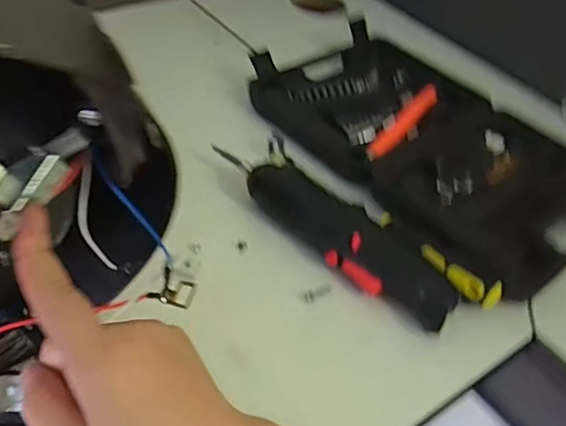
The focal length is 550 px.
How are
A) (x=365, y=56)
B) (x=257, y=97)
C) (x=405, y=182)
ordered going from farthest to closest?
(x=365, y=56)
(x=257, y=97)
(x=405, y=182)

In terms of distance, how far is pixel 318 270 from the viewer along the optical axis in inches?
16.80

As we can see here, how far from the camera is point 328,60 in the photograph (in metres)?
0.664

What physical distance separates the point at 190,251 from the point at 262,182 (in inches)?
3.30

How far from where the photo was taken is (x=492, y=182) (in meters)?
0.532

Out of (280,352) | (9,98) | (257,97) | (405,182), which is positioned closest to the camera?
(9,98)

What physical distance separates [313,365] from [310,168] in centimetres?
20.0

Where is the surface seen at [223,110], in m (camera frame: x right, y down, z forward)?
(-0.062, -0.105, 0.567)

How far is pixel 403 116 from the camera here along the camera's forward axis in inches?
22.81

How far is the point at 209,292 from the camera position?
1.309 ft

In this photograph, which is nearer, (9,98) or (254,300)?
(9,98)

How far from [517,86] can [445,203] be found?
0.241m

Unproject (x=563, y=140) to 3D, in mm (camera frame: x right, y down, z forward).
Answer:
(285, -73, 588)

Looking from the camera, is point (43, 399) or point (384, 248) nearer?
point (43, 399)

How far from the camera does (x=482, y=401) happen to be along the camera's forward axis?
53.7cm

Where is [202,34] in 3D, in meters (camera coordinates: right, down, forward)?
(-0.100, -0.219, 0.687)

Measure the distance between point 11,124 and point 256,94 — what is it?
359 millimetres

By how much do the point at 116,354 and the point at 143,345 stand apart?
0.012 meters

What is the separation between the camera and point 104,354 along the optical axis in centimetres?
19.6

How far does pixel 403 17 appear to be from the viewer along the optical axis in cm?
76.5

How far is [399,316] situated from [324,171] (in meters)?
0.161

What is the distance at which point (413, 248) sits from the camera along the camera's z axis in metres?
0.433

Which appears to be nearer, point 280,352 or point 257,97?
point 280,352
